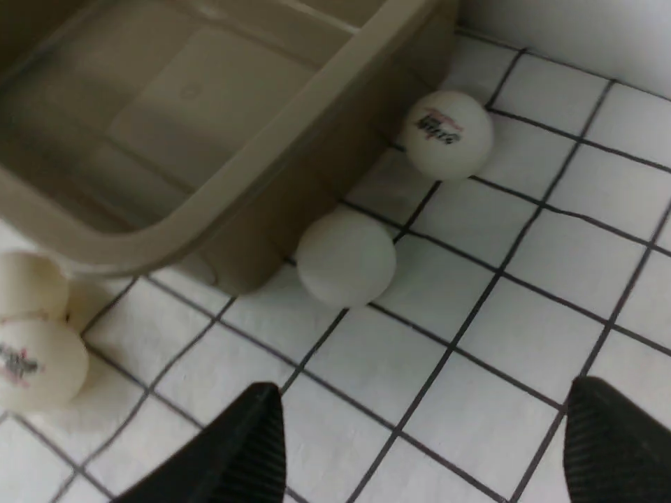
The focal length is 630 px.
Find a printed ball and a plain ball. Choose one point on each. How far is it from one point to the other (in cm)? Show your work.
Printed ball: at (26, 358), depth ≈ 25.8 cm
Plain ball: at (347, 246), depth ≈ 26.9 cm
Gap across the image ≈ 13.6 cm
Depth gap = 26.9 - 25.8 = 1.1 cm
Straight-line distance = sqrt(gap across the image^2 + depth gap^2) = sqrt(13.6^2 + 1.1^2) = 13.6 cm
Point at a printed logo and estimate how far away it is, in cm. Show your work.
Location: (436, 124)
Edge pixels: (420, 118), (459, 140)
Size in the image = sqrt((459 - 420)^2 + (140 - 118)^2) = 45 px
Real size ≈ 2.0 cm
Distance from the camera = focal length * real size / size in the image = 630 * 2.0 / 45 = 28.0 cm
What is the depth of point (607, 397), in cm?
10.4
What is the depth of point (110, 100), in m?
0.369
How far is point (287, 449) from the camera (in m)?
0.245
